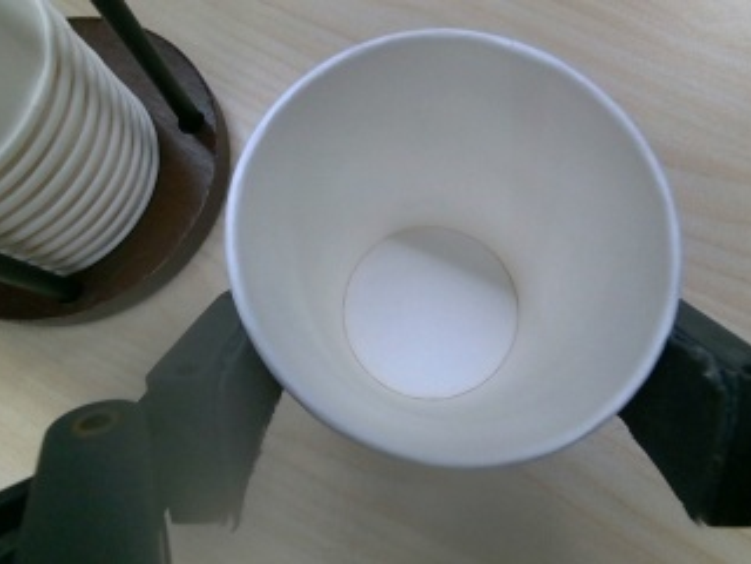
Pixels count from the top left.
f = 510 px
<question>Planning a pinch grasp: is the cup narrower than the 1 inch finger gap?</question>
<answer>no</answer>
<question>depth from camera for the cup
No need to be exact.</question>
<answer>about 4 inches</answer>
